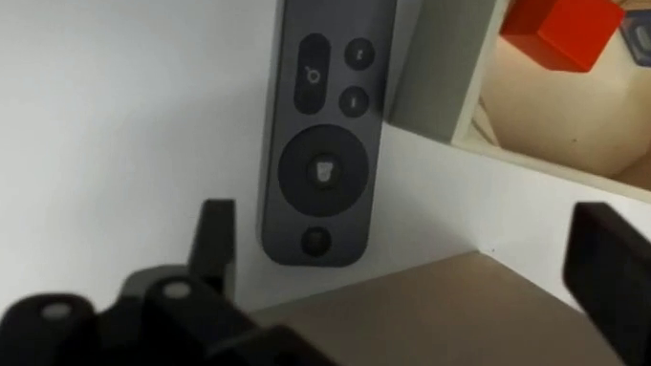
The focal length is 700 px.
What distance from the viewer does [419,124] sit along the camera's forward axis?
0.272 m

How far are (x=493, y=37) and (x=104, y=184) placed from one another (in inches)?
6.24

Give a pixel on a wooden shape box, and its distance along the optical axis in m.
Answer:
(455, 311), 0.269 m

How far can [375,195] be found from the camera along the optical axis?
1.012ft

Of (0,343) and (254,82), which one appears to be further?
(254,82)

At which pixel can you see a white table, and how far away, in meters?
(33,139), 0.266 meters

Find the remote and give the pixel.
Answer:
[332, 14]

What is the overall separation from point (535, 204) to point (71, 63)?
0.213m

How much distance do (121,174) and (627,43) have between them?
0.228 metres

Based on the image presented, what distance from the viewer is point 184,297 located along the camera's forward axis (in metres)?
0.115

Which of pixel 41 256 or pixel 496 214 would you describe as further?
pixel 496 214

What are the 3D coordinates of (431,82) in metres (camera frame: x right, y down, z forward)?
(0.040, -0.039, 0.271)

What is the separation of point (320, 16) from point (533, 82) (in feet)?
0.333

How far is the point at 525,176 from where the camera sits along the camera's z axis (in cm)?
32.6

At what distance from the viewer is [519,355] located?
0.232 m

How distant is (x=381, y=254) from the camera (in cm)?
31.5

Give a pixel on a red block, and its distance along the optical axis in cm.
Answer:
(560,20), 28.0 cm

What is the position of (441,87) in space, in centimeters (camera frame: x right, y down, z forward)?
(4.2, -3.5, 26.2)

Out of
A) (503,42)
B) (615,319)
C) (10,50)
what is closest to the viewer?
(615,319)

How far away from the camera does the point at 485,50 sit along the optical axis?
24.2cm

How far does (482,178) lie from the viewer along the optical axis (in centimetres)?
32.1
